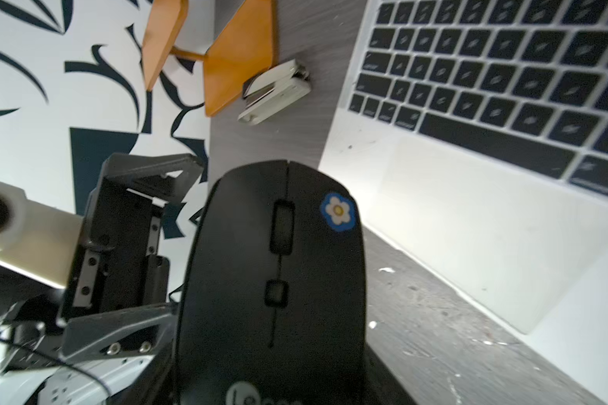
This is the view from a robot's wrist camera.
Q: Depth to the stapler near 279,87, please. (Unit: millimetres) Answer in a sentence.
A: The range from the camera to the stapler near 279,87 is 355 millimetres.
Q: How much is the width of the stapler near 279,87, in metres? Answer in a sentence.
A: The stapler near 279,87 measures 0.059 metres across.
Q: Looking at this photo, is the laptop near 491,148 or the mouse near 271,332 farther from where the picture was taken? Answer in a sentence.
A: Checking the laptop near 491,148 against the mouse near 271,332, the farther from the camera turns out to be the laptop.
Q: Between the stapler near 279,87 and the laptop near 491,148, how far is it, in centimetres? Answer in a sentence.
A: The stapler near 279,87 lies at a distance from the laptop near 491,148 of about 25.0 centimetres.
